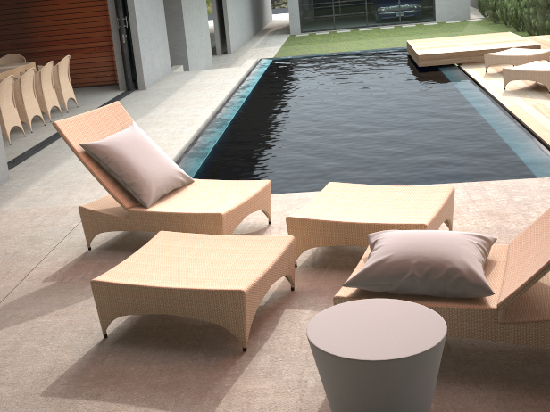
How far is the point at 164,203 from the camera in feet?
15.9

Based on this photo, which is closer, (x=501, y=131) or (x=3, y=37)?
(x=501, y=131)

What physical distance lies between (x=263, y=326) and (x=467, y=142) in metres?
5.03

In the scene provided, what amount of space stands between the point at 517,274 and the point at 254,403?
3.81 feet

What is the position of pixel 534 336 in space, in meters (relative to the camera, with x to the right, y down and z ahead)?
(0.97, 0.49, 3.00)

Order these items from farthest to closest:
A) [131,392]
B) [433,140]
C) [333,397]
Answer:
[433,140] > [131,392] > [333,397]

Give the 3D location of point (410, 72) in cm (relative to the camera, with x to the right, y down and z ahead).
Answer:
(226, -223, 1319)

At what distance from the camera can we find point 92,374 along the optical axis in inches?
133

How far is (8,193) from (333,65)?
8574 mm

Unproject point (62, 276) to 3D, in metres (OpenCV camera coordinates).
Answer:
(-1.24, 0.41, 4.56)

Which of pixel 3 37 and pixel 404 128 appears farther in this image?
pixel 3 37

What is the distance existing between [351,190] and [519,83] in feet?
23.9

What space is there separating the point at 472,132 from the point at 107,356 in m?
5.94

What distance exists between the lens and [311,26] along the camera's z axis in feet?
99.8

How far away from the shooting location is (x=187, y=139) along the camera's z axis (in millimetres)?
9485

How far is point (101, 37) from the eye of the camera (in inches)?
721

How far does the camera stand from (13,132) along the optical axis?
10.9 metres

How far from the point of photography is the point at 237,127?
9.98m

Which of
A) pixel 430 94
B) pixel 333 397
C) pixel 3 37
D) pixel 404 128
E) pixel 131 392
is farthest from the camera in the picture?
pixel 3 37

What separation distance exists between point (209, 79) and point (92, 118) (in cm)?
967

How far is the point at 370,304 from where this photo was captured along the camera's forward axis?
2.90m

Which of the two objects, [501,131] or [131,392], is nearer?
[131,392]

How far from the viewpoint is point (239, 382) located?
3228mm
